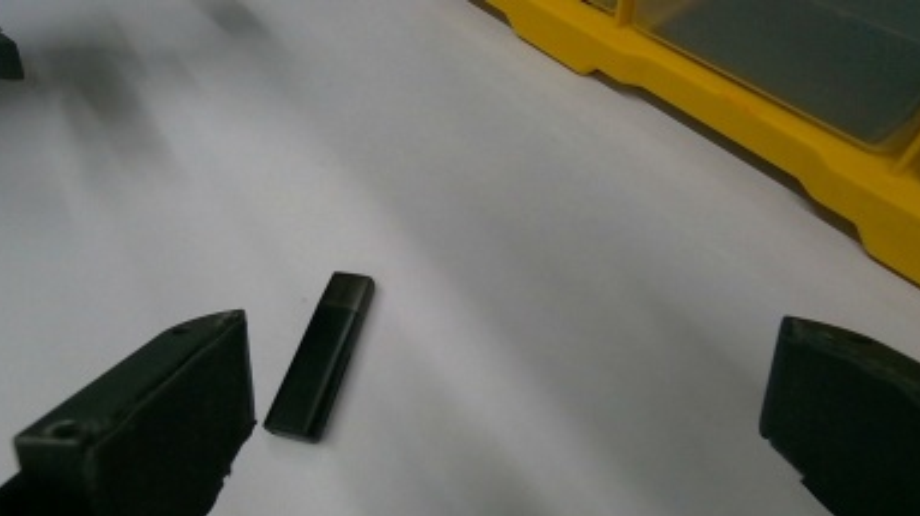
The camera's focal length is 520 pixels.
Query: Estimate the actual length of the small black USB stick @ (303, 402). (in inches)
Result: 2.3 in
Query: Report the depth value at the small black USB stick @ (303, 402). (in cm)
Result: 16.2 cm
